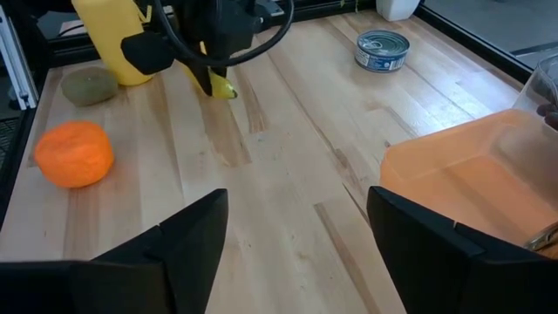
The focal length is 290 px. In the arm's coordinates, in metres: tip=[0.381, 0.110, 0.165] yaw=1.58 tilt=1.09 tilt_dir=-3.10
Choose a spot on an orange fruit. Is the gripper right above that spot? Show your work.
Orange fruit: pixel (74, 157)
Going straight down, the gripper lands at: (305, 313)
Error right in the picture: about -0.230 m
Error up in the picture: about 0.133 m
Picture right, in the arm's axes = (cos(yaw), sin(yaw)) = (cos(1.58), sin(1.58)) = (-0.009, 1.000)
Picture up, in the arm's axes = (-sin(yaw), cos(yaw)) = (-1.000, -0.009)
Move = error right * picture right + error up * picture up = -0.230 * (-0.009, 1.000) + 0.133 * (-1.000, -0.009) = (-0.131, -0.231) m
Target = tip + move = (0.381, 0.110) + (-0.131, -0.231) = (0.250, -0.121) m
Length of the move = sqrt((-0.131)^2 + (-0.231)^2) = 0.266 m
Lined up (within 0.02 m)? 0.266 >= 0.02, so no
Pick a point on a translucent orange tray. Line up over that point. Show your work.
Translucent orange tray: pixel (475, 170)
Going straight down, the gripper lands at: (305, 313)
Error right in the picture: about 0.211 m
Error up in the picture: about 0.149 m
Picture right, in the arm's axes = (cos(yaw), sin(yaw)) = (cos(1.58), sin(1.58)) = (-0.009, 1.000)
Picture up, in the arm's axes = (-sin(yaw), cos(yaw)) = (-1.000, -0.009)
Move = error right * picture right + error up * picture up = 0.211 * (-0.009, 1.000) + 0.149 * (-1.000, -0.009) = (-0.151, 0.210) m
Target = tip + move = (0.381, 0.110) + (-0.151, 0.210) = (0.230, 0.320) m
Length of the move = sqrt((-0.151)^2 + 0.210^2) = 0.259 m
Already lined up (within 0.02 m)? 0.259 >= 0.02, so no
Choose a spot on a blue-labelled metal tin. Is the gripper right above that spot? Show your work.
Blue-labelled metal tin: pixel (382, 46)
Going straight down, the gripper lands at: (305, 313)
Error right in the picture: about 0.153 m
Error up in the picture: about 0.385 m
Picture right, in the arm's axes = (cos(yaw), sin(yaw)) = (cos(1.58), sin(1.58)) = (-0.009, 1.000)
Picture up, in the arm's axes = (-sin(yaw), cos(yaw)) = (-1.000, -0.009)
Move = error right * picture right + error up * picture up = 0.153 * (-0.009, 1.000) + 0.385 * (-1.000, -0.009) = (-0.386, 0.150) m
Target = tip + move = (0.381, 0.110) + (-0.386, 0.150) = (-0.005, 0.260) m
Length of the move = sqrt((-0.386)^2 + 0.150^2) = 0.414 m
Lined up (within 0.02 m)? 0.414 >= 0.02, so no
